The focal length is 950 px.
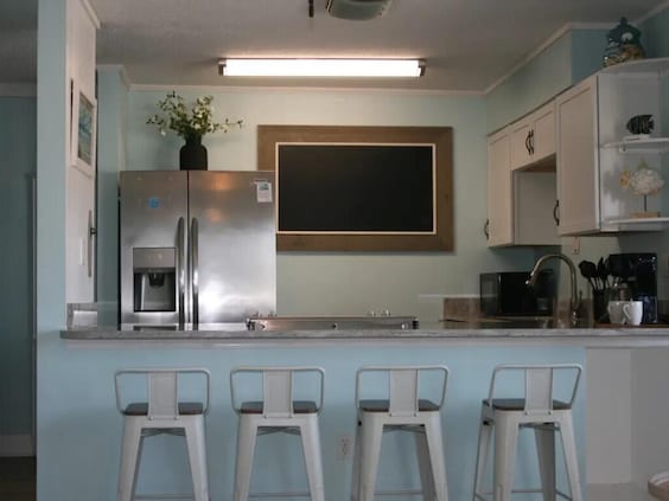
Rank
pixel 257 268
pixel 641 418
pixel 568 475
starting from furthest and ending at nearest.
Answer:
pixel 257 268
pixel 641 418
pixel 568 475

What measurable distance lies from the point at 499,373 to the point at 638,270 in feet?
2.83

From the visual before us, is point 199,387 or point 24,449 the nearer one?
point 199,387

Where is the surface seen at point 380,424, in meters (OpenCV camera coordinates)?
(0.18, 0.67, 3.66)

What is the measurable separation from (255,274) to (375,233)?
3.42 feet

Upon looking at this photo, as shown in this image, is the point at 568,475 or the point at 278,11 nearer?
the point at 568,475

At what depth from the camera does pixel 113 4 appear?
14.7ft

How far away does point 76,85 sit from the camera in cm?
426

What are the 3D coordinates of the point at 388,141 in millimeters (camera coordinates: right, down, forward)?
(357, -723, 6285)

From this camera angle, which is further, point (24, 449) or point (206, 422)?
point (24, 449)

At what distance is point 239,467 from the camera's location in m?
3.61

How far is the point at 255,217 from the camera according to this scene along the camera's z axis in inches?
220

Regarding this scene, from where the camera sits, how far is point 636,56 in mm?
4526

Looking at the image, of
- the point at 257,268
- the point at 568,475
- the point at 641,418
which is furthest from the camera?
the point at 257,268

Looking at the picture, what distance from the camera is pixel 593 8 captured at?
15.0 feet

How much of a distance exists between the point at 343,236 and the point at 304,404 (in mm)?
2533

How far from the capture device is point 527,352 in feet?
13.7

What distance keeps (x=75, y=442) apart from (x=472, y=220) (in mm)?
3285

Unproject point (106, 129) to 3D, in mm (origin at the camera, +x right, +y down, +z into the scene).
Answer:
(-1384, -733, 5736)

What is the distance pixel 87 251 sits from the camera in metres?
4.52

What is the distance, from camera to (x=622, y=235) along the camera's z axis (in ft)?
15.8

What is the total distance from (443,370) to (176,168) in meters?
2.88

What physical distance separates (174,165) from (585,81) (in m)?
2.75
